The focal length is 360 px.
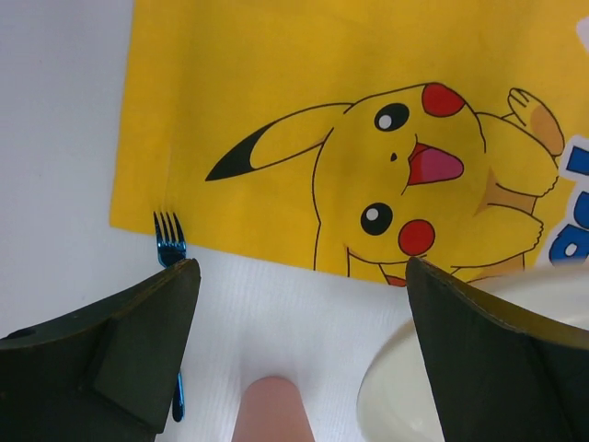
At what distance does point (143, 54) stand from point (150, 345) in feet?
0.803

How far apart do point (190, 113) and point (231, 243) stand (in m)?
0.112

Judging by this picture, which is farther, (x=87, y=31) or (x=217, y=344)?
(x=217, y=344)

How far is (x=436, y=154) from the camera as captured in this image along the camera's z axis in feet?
1.013

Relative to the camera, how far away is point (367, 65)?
0.939 ft

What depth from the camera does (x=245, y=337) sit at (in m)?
0.337

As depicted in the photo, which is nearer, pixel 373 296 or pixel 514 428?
pixel 514 428

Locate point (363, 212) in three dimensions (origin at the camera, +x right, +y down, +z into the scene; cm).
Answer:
(5.6, -0.8, 31.6)

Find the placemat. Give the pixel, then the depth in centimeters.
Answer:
(276, 101), 28.7 centimeters

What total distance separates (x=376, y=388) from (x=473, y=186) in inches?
8.57

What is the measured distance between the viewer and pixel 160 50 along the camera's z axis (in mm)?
270

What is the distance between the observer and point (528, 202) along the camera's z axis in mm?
328

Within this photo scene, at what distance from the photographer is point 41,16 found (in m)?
0.259

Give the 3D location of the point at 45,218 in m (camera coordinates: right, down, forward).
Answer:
(-0.209, -0.002, 0.293)

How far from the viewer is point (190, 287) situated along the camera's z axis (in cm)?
13.8

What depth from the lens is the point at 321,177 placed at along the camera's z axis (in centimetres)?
30.5

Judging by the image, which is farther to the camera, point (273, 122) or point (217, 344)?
point (217, 344)

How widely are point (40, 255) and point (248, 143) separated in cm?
20.0
